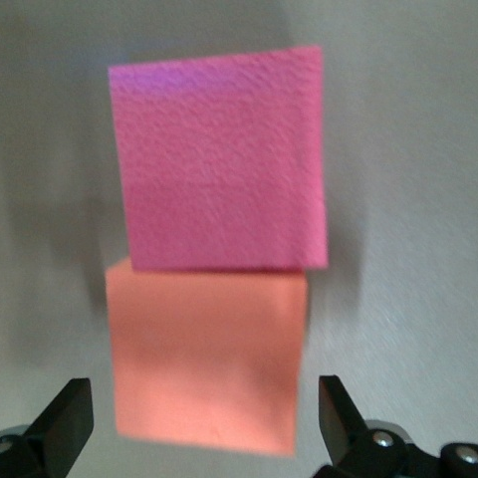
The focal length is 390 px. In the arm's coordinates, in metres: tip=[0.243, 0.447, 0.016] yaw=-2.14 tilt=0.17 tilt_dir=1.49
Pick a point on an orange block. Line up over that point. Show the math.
Orange block: at (205, 358)
Going straight down, the gripper lands at: (205, 380)
Error right in the picture ~ 0.006 m
Error up in the picture ~ 0.025 m
Picture right, in the arm's axes = (cos(yaw), sin(yaw)) = (cos(-2.14), sin(-2.14)) = (-0.539, -0.842)
Picture up, in the arm's axes = (-sin(yaw), cos(yaw)) = (0.842, -0.539)
Move = error right * picture right + error up * picture up = 0.006 * (-0.539, -0.842) + 0.025 * (0.842, -0.539) = (0.018, -0.019) m
Goal = tip + move = (0.243, 0.447) + (0.018, -0.019) = (0.261, 0.428) m
Length of the move = sqrt(0.018**2 + (-0.019)**2) = 0.026 m
Already lined up (within 0.02 m)? 0.026 >= 0.02, so no
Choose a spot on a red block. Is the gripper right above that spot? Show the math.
Red block: at (220, 160)
Going straight down, the gripper lands at: (205, 380)
Error right in the picture ~ 0.014 m
Error up in the picture ~ 0.091 m
Picture right, in the arm's axes = (cos(yaw), sin(yaw)) = (cos(-2.14), sin(-2.14)) = (-0.539, -0.842)
Picture up, in the arm's axes = (-sin(yaw), cos(yaw)) = (0.842, -0.539)
Move = error right * picture right + error up * picture up = 0.014 * (-0.539, -0.842) + 0.091 * (0.842, -0.539) = (0.069, -0.061) m
Goal = tip + move = (0.243, 0.447) + (0.069, -0.061) = (0.312, 0.386) m
Length of the move = sqrt(0.069**2 + (-0.061)**2) = 0.092 m
Lined up (within 0.02 m)? 0.092 >= 0.02, so no
